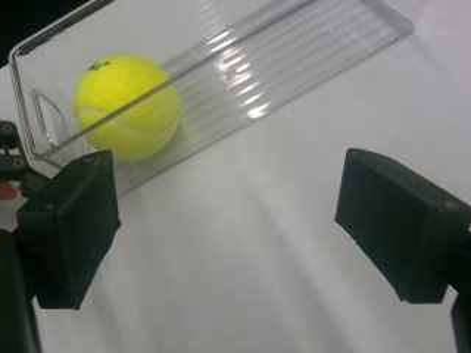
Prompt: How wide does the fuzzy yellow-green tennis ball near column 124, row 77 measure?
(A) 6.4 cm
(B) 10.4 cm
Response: A

